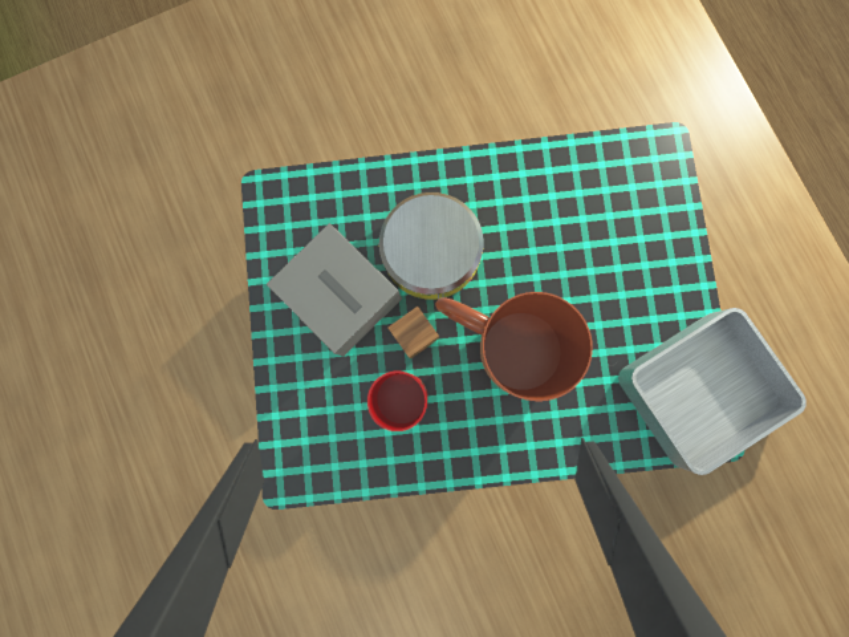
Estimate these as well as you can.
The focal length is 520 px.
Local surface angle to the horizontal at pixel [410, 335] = 0°
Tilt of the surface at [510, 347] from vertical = 90°
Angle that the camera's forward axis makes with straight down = 7°
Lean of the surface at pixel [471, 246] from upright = 88°
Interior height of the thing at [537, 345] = 3 in
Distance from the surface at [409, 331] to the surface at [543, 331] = 5 in
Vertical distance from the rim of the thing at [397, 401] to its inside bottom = 2 in
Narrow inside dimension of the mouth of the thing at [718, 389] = 3 in
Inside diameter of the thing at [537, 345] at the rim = 3 in
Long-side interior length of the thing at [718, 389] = 4 in
